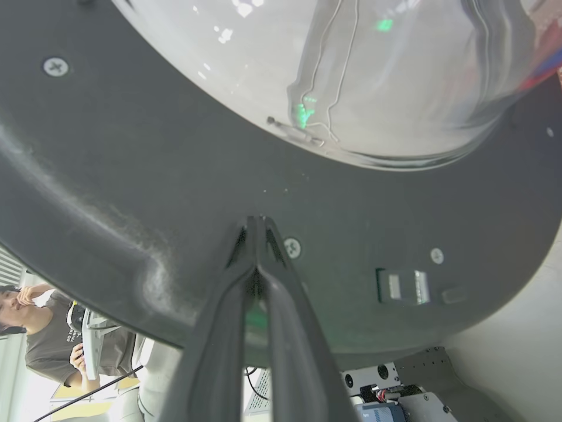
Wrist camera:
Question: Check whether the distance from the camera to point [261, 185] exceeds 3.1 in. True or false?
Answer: True

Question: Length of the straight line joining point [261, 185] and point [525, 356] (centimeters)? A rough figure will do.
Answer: 59 cm

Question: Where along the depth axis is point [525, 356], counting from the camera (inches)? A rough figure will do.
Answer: 19 in

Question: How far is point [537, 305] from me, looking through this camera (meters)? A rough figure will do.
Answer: 0.48 m

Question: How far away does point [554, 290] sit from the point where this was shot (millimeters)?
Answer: 460 mm

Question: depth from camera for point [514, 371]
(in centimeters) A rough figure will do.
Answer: 50 cm

